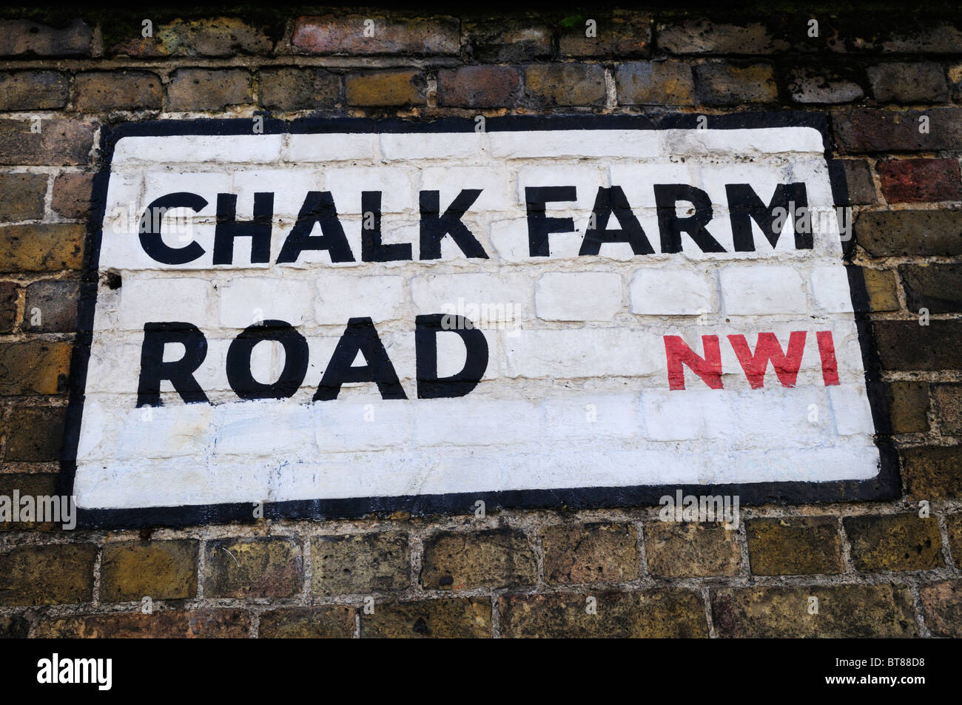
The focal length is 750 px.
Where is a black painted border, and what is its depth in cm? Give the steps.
Pixel: (491, 497)
Opposite edges: (82, 330), (872, 347)
Apparent size = sqrt((872 - 82)^2 + (347 - 330)^2) = 790 px
True size ≈ 85.8 cm
Depth = focal length * true size / apparent size = 750 * 85.8 / 790 = 81.5 cm
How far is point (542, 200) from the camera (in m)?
0.882
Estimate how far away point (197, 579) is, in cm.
78.3
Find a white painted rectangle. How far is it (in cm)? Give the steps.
Pixel: (519, 305)
Opposite edges: (97, 328), (853, 316)
Apparent size = sqrt((853 - 97)^2 + (328 - 316)^2) = 756 px
True size ≈ 85.0 cm
Depth = focal length * true size / apparent size = 750 * 85.0 / 756 = 84.3 cm
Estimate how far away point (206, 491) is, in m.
0.797
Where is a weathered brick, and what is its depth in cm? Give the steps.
Pixel: (150, 624)
Opposite edges: (37, 628), (249, 622)
Apparent size = sqrt((249 - 37)^2 + (628 - 622)^2) = 212 px
True size ≈ 21.9 cm
Depth = focal length * true size / apparent size = 750 * 21.9 / 212 = 77.5 cm
